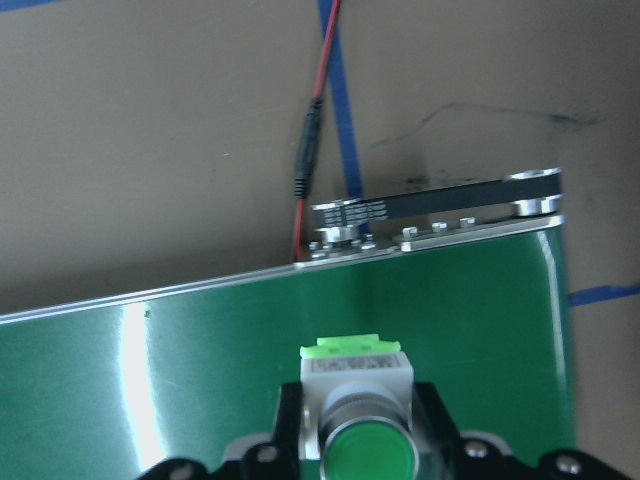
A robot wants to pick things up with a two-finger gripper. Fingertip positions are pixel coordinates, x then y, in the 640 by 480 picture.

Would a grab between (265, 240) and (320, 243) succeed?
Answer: No

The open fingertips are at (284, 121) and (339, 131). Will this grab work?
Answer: Yes

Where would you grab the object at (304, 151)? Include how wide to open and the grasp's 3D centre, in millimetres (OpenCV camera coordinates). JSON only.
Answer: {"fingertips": [[278, 154], [332, 165]], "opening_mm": 33, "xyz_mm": [-11, -48, 279]}

